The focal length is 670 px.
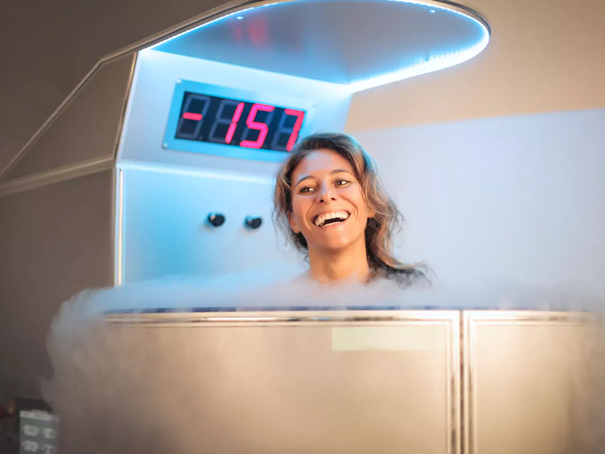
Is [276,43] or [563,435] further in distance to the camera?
[276,43]

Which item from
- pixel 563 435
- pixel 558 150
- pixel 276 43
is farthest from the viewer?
pixel 558 150

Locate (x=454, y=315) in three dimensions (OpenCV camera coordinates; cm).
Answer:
(27, 16, 118)

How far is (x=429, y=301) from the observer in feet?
4.32

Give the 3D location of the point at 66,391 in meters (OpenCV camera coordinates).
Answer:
(-0.50, 0.35, 1.42)

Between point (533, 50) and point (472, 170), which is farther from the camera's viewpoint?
point (472, 170)

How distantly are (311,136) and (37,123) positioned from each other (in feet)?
2.85

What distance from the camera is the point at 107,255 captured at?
1.75m

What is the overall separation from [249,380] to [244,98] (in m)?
0.90

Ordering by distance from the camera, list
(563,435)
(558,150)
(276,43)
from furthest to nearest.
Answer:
(558,150)
(276,43)
(563,435)

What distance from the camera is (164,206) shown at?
1854 mm

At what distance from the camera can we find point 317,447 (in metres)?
1.19

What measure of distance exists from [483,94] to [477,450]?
1.33 meters

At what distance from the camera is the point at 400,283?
1606mm

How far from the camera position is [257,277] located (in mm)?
1824

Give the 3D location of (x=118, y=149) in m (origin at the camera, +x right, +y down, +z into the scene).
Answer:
(-0.48, -0.20, 1.74)

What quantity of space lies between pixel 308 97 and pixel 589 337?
3.44ft

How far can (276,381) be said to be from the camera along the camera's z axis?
3.99 ft

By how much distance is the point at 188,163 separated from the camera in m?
1.90

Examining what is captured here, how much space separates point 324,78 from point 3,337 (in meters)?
1.22

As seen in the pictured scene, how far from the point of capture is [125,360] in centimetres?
132

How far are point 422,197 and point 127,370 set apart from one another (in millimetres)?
1485
